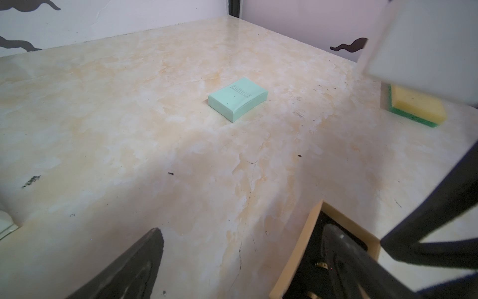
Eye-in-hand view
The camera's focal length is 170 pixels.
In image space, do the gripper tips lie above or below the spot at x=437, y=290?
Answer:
In the camera image, the gripper tips are above the spot at x=437, y=290.
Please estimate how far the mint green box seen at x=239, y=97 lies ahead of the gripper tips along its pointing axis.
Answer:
The mint green box seen at x=239, y=97 is 18.2 centimeters ahead.
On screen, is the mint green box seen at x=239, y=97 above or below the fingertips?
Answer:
In the image, the mint green box seen at x=239, y=97 is above the fingertips.
